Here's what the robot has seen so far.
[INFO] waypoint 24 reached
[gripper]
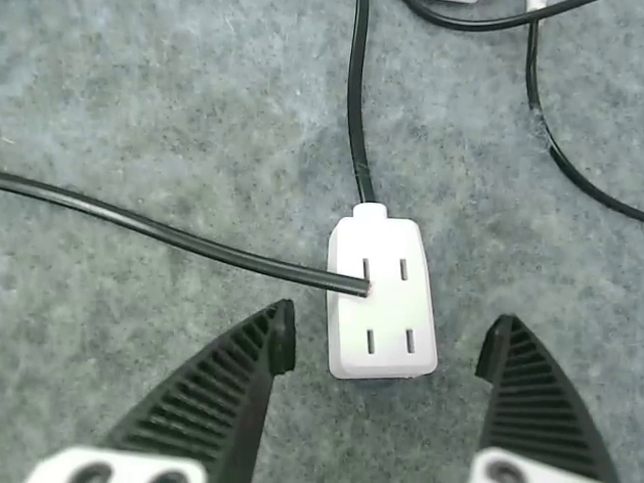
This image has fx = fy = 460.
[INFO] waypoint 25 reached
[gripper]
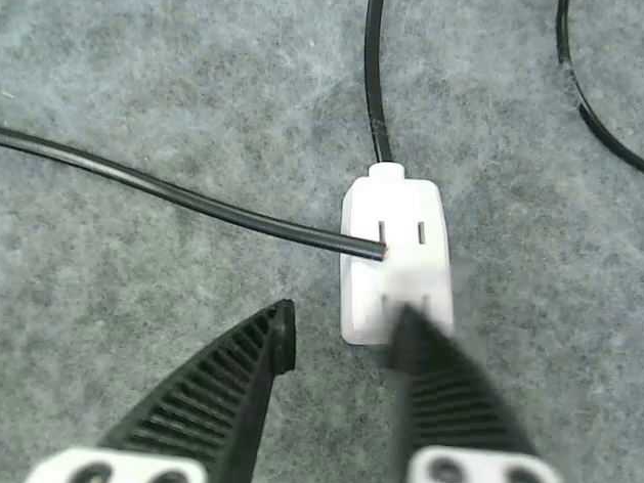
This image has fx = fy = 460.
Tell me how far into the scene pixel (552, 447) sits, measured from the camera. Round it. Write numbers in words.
fifteen centimetres
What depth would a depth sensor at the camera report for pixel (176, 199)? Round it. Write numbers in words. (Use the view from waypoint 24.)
fifteen centimetres
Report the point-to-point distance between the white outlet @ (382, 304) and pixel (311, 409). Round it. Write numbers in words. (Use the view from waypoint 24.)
four centimetres
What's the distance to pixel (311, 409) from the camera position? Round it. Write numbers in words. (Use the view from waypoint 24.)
fifteen centimetres
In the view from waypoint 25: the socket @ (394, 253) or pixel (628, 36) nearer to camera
the socket @ (394, 253)
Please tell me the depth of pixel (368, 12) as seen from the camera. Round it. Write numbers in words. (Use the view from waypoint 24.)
eighteen centimetres
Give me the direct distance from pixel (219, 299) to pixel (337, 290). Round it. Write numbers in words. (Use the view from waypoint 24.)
four centimetres
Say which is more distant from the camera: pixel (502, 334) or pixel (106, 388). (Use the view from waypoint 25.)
pixel (502, 334)
